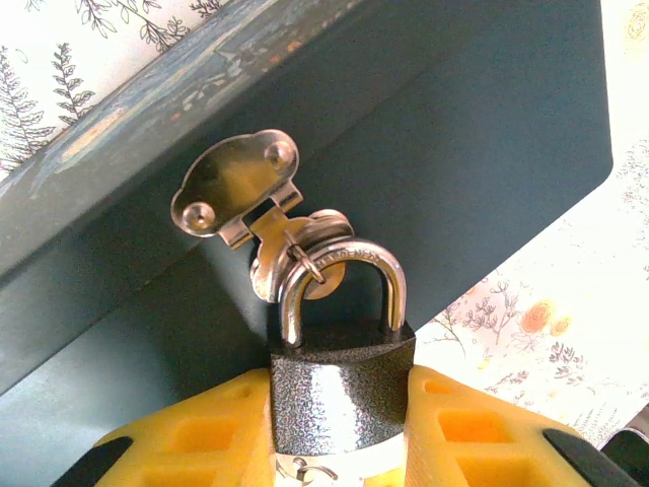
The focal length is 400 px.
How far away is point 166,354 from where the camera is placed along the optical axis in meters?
0.081

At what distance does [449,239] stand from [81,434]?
3.61 inches

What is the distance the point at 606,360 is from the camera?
43.0cm

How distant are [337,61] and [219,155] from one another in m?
0.025

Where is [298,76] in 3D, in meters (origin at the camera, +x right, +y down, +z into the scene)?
(-0.005, -0.027, 0.064)

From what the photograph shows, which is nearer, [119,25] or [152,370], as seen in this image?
[152,370]

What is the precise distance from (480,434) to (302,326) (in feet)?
0.137

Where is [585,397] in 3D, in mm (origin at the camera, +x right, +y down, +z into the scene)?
(298, 177, 453)

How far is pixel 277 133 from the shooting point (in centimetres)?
6.6

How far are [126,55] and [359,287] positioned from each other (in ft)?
0.462

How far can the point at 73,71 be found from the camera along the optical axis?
0.154 metres

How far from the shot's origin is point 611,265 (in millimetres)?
350

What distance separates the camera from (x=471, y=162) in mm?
88

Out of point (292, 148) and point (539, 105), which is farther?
point (539, 105)

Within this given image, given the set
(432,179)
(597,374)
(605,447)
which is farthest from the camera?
(597,374)

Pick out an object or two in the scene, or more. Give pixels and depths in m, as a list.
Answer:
- padlock (340, 395): 0.080 m
- box (487, 131): 0.086 m

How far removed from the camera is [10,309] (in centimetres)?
6.4

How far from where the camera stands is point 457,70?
0.076 meters
